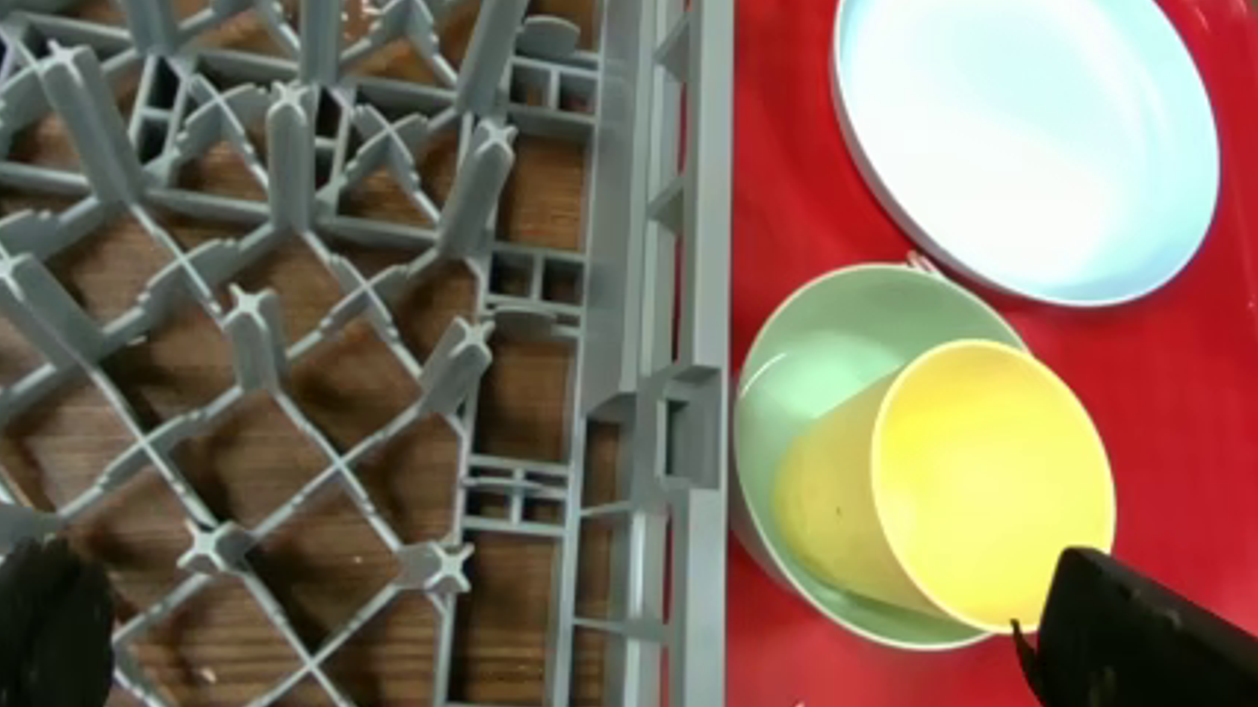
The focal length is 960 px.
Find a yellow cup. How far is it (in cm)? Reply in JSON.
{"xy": [944, 481], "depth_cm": 30.9}
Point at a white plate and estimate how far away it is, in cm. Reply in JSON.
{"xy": [1023, 107], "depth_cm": 41.1}
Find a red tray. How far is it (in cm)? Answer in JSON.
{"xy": [1185, 363], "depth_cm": 39.5}
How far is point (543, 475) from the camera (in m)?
0.303
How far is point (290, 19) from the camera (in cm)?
32.9
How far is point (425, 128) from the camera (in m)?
0.322
